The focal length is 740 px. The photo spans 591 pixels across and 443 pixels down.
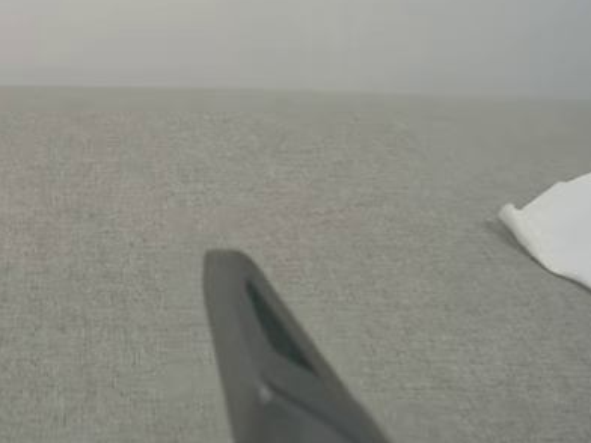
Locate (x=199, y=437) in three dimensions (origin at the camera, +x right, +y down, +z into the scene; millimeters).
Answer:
(-32, 71, 251)

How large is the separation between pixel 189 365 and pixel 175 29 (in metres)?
0.441

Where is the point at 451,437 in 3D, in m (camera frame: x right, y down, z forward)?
(0.047, 0.069, 0.272)

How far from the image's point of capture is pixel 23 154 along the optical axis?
0.372 meters

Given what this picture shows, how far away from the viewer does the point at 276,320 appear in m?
0.093

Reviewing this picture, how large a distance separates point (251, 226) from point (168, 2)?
356 millimetres

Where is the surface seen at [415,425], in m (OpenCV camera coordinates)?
(0.036, 0.066, 0.272)

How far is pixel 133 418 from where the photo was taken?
251 mm

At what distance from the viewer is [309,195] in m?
0.372

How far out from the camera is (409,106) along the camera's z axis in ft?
1.537

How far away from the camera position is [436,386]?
0.287m

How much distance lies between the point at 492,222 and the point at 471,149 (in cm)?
6.8

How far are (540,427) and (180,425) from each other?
0.389 ft

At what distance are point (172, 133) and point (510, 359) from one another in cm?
19.6

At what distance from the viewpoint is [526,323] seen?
0.321 metres

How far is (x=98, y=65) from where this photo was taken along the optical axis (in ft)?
2.139

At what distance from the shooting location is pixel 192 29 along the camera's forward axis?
0.652 metres
